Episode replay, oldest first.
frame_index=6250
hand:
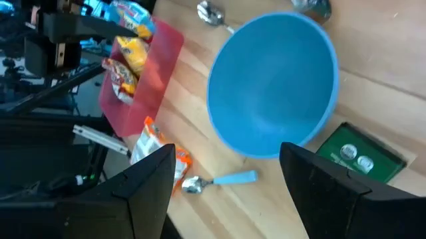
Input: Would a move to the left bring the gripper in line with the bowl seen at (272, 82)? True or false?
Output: false
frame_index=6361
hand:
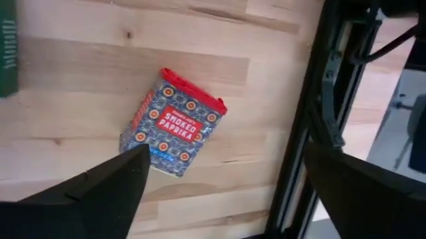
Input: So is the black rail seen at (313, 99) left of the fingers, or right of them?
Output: right
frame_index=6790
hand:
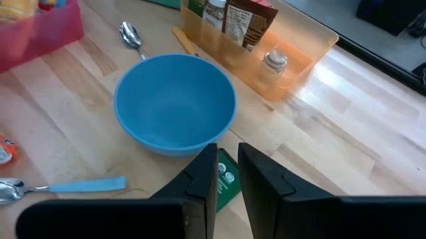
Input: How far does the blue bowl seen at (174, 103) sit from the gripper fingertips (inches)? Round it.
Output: 9in
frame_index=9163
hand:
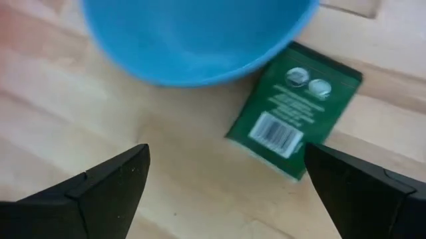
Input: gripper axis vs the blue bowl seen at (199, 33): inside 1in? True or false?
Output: false
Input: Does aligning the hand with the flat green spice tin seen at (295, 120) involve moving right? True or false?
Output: true
